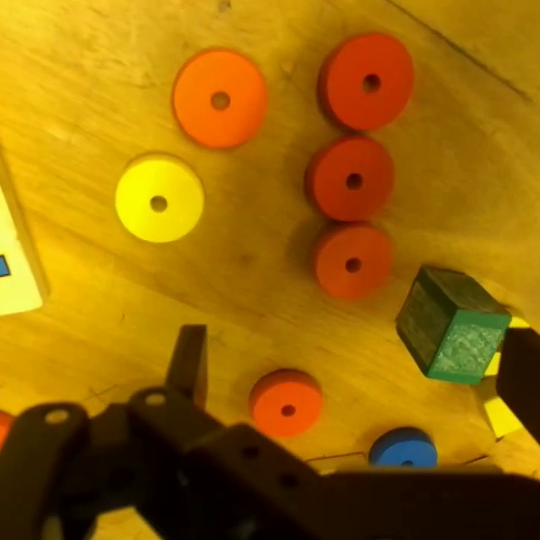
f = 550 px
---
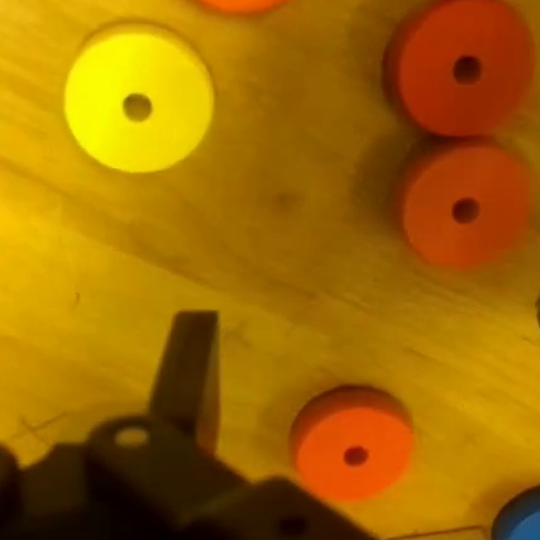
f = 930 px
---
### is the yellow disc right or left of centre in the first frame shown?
Left.

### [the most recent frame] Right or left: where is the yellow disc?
Left.

